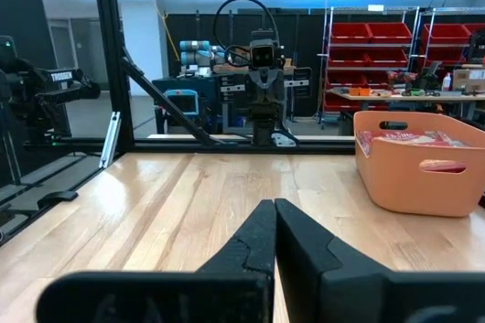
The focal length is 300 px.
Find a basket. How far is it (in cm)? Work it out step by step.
Location: (391, 33)
Opposite edges: (371, 33), (410, 33)
Span in pixels = 410 − 371 = 39 px
Real span ≈ 49.3 cm
Distance from the camera = focal length × real span ÷ span in pixels = 300 × 49.3 ÷ 39 = 379.2 cm
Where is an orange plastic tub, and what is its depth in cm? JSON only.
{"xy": [409, 189], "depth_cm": 44.0}
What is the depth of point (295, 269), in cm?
7.6
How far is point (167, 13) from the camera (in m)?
4.70
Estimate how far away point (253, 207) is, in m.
0.49
